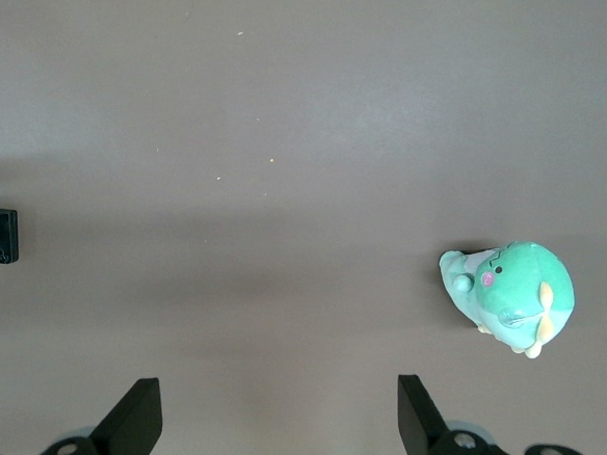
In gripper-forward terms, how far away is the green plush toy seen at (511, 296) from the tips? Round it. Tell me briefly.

The green plush toy seen at (511, 296): 0.27 m.

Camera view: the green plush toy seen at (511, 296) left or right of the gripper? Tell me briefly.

Right!

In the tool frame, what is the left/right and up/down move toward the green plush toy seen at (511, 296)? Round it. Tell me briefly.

Move 0.24 m to the right and 0.04 m down.

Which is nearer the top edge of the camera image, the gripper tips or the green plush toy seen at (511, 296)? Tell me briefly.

The green plush toy seen at (511, 296) is closer to the top edge than the gripper tips.

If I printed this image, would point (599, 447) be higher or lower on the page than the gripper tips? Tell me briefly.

Point (599, 447) is lower in the image.

